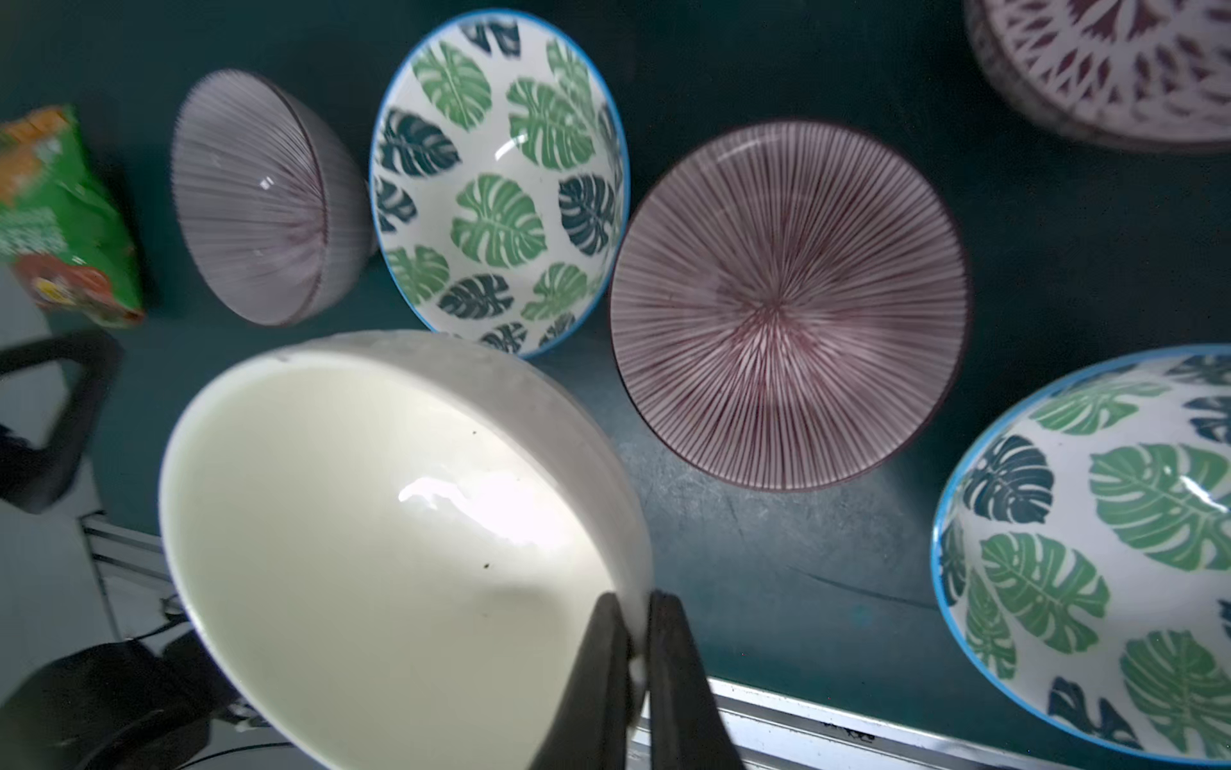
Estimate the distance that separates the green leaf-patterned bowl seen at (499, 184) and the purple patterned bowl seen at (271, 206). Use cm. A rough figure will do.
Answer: The distance is about 15cm.
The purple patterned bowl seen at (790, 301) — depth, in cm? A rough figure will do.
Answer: About 19cm.
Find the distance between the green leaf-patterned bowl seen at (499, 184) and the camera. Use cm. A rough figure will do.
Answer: About 22cm.
